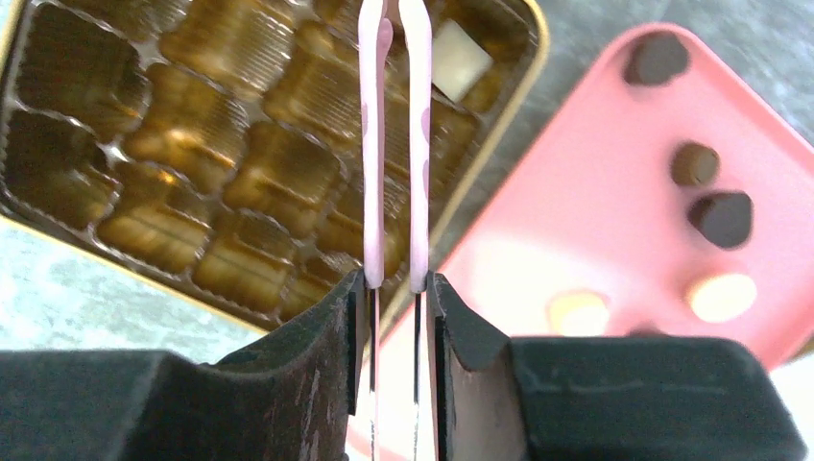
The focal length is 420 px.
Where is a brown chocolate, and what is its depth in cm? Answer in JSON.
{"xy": [659, 57], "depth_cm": 20.5}
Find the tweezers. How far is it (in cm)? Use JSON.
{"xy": [374, 23], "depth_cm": 12.1}
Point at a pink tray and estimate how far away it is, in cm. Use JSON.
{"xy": [581, 228], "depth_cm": 24.5}
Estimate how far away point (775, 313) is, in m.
0.268
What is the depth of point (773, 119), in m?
0.227
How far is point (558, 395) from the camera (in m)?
0.031
